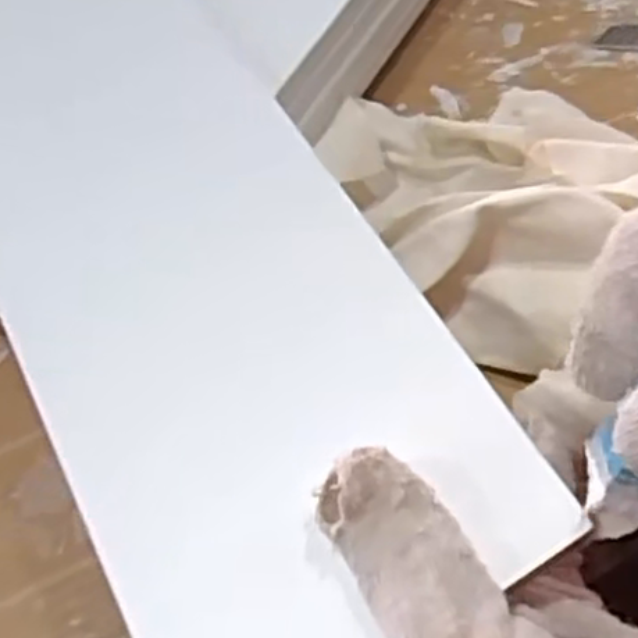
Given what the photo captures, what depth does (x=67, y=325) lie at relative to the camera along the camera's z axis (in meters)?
0.350

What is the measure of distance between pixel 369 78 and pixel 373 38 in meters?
0.018

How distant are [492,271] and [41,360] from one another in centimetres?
16.2

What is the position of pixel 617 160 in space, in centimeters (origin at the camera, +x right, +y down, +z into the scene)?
(11.8, -6.2, 38.4)

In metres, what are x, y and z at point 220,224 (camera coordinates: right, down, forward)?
(-0.035, -0.034, 0.363)

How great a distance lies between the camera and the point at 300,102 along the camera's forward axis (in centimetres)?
41.1

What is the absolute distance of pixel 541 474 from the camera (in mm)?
292

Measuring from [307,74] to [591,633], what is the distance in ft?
0.777

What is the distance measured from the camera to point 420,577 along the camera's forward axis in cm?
26.3

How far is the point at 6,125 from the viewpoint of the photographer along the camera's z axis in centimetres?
39.7

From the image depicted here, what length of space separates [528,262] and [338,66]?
0.122 m

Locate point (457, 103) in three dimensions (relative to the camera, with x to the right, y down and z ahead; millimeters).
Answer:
(65, -100, 456)

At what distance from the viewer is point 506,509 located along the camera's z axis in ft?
0.947

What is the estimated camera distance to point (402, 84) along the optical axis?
466mm

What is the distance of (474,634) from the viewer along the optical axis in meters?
0.257

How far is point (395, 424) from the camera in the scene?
30.8 centimetres
